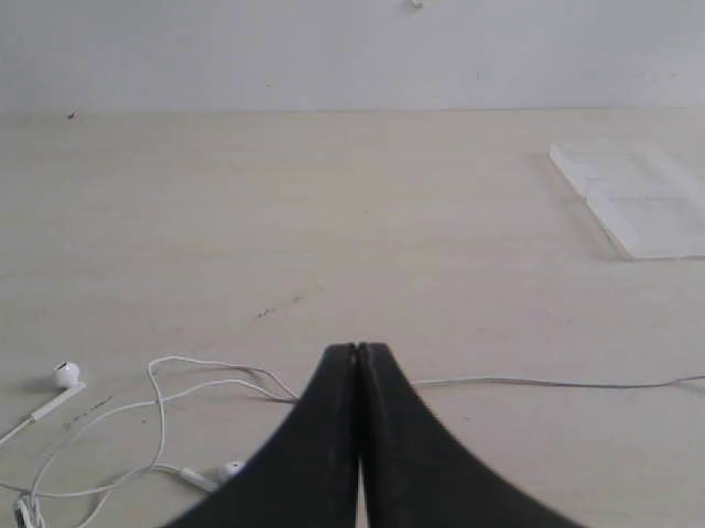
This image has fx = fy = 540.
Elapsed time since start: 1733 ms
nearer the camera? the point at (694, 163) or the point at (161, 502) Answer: point at (161, 502)
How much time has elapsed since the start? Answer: 1733 ms
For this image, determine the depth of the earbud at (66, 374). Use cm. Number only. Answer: 32.8
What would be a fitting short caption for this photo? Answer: Gripper above a sparse surface
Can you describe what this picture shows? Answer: A dark gripper reaches over a pale, wood-like surface with white wired earphones at the lower left and a flat, whitish translucent item at the upper right.
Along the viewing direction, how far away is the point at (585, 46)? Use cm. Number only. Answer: 66.1
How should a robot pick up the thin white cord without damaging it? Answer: Grip gently and avoid yanking
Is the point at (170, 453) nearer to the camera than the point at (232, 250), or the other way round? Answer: point at (170, 453)
